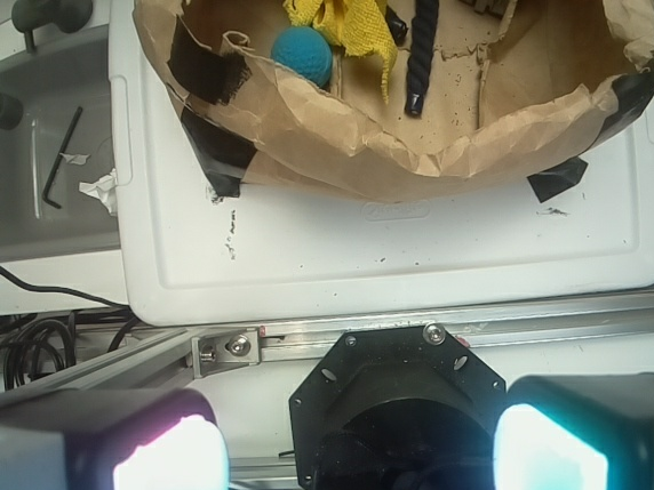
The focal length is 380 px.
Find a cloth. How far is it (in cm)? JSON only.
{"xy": [343, 25], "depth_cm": 23.7}
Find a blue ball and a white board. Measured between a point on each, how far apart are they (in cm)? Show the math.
Blue ball: at (302, 55), depth ~ 23.4 cm
White board: at (399, 247), depth ~ 27.3 cm
Offset across the image ~ 13.6 cm
Depth offset = 27.3 - 23.4 = 3.9 cm
Total distance = sqrt(offset across the image**2 + depth offset**2) = sqrt(13.6**2 + 3.9**2) = 14.1 cm
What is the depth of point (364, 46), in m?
0.232
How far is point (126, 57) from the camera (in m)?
0.282
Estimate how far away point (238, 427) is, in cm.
27.2
